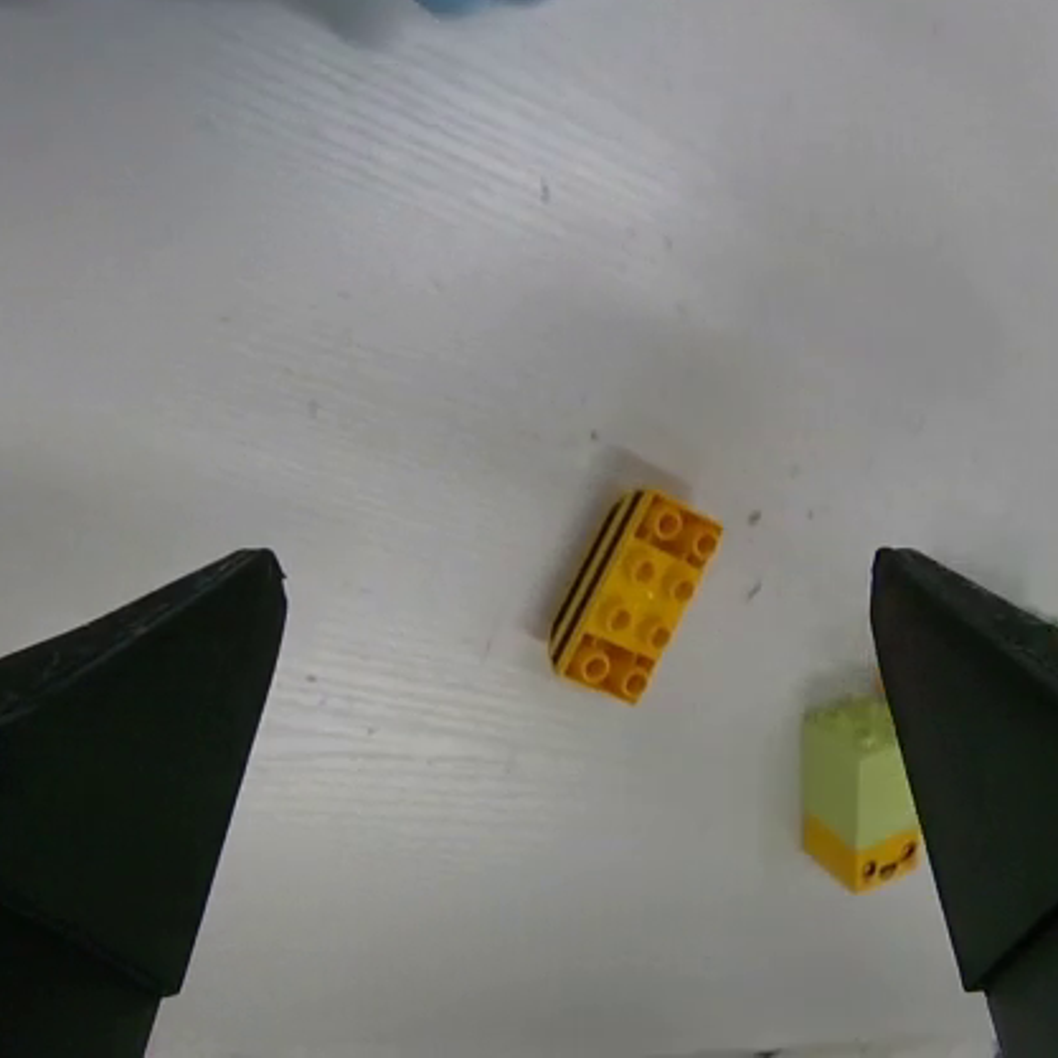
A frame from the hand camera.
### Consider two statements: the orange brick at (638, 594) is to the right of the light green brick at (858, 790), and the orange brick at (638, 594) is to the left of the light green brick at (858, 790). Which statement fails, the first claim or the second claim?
the first claim

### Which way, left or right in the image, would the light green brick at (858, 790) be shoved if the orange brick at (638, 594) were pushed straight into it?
right

